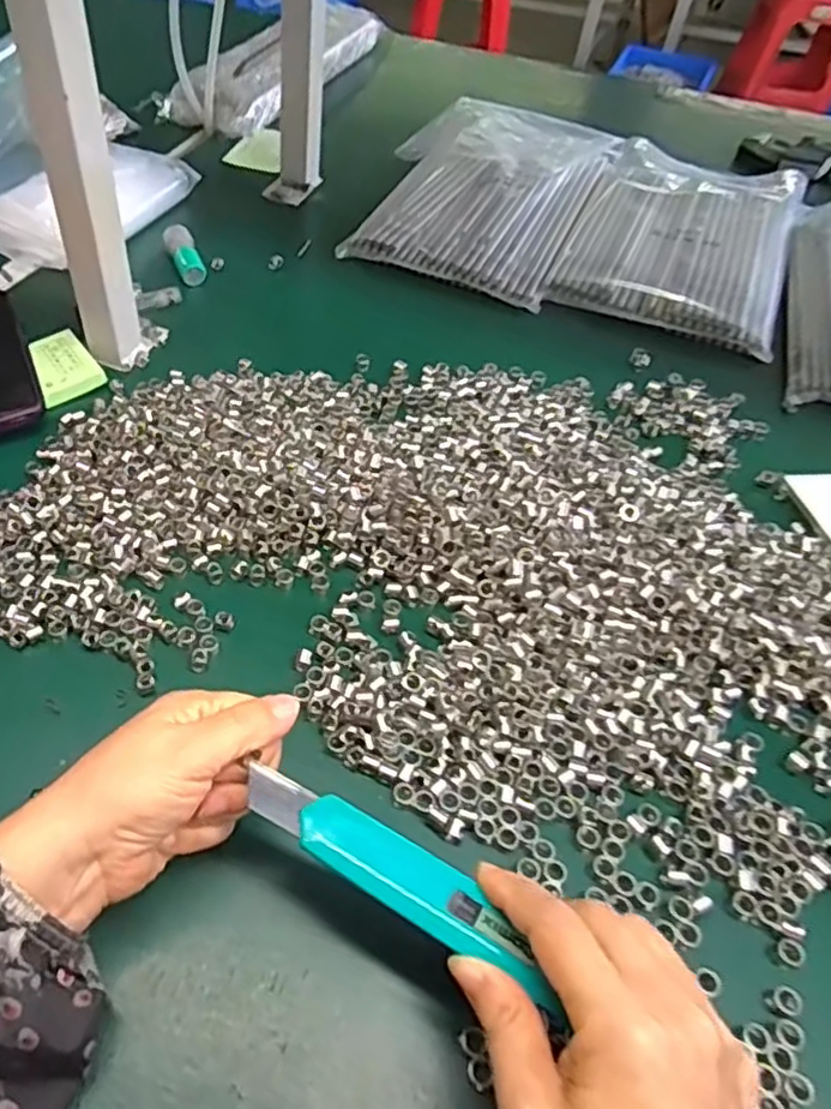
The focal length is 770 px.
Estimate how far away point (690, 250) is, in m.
0.704
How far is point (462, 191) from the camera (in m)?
0.736
